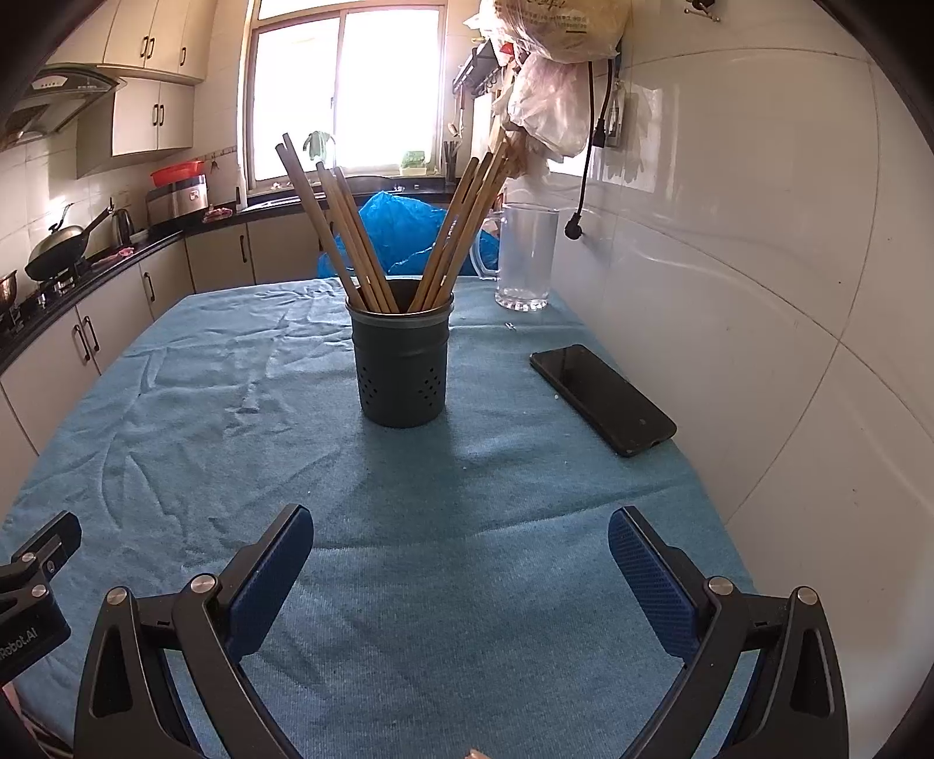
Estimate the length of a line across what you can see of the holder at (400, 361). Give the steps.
Actual size ≈ 12.3 cm
Opposite edges: (390, 427), (401, 279)
Apparent size = √((401 - 390)² + (427 - 279)²) = 148 px
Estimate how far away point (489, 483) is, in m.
0.25
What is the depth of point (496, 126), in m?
0.85
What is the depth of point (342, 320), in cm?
44.1
